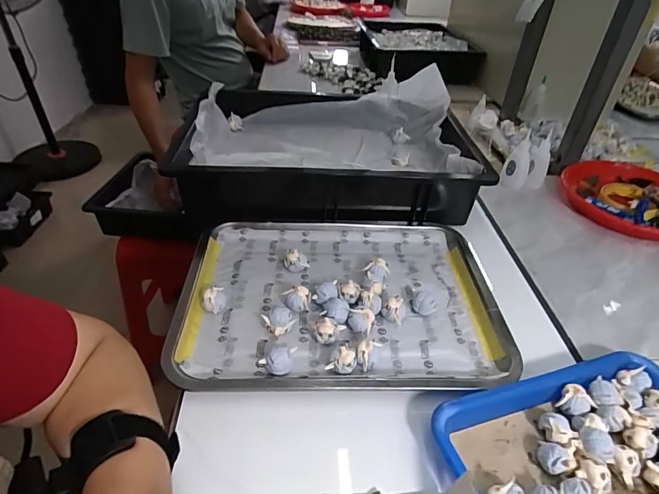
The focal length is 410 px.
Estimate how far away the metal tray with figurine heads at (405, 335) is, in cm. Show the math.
Edges: (163, 348), (519, 351)
Real size ≈ 42.1 cm
Size in pixels = √((519 - 163)² + (351 - 348)²) = 356 px
Depth = focal length · real size / size in pixels = 410 · 42.1 / 356 = 48.5 cm
